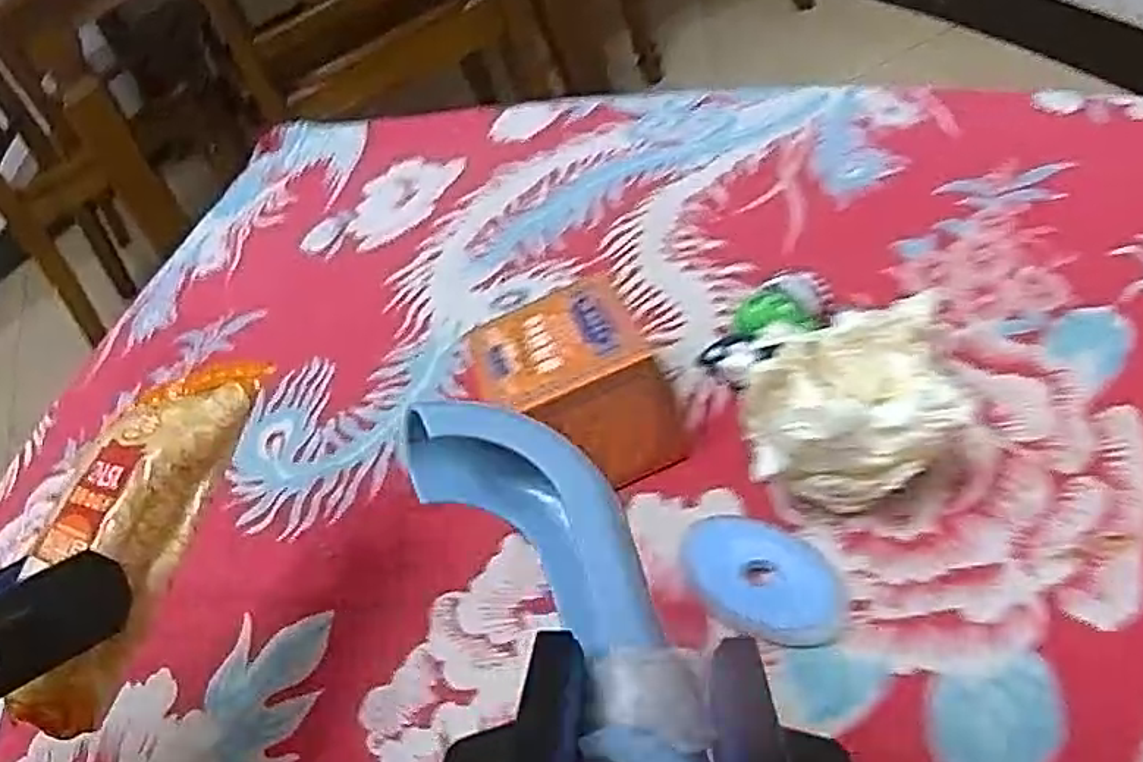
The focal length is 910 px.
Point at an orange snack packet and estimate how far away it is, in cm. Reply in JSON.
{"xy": [137, 495], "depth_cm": 17.6}
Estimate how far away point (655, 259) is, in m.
0.34
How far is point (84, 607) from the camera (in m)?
0.16
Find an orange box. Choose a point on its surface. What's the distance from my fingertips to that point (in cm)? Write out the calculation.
Where the fingertips would meet: pixel (654, 679), depth: about 12.9 cm
Orange box: pixel (568, 363), depth: about 24.4 cm
Ahead = object depth - fingertip depth = 24.4 - 12.9 = 11.5 cm
Right of the fingertips: about -2.2 cm
Down from the fingertips: about -5.5 cm
Straight-line distance = sqrt(ahead^2 + right^2 + down^2) = sqrt(11.5^2 + (-2.2)^2 + (-5.5)^2) = 12.9 cm
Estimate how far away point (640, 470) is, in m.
0.27
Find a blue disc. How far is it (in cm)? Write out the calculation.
Location: (765, 582)
Opposite edges: (681, 553), (846, 608)
Span in pixels = sqrt((846 - 681)^2 + (608 - 553)^2) = 174 px
Physical span: about 4.7 cm
Distance = focal length * physical span / span in pixels = 910 * 4.7 / 174 = 24.6 cm
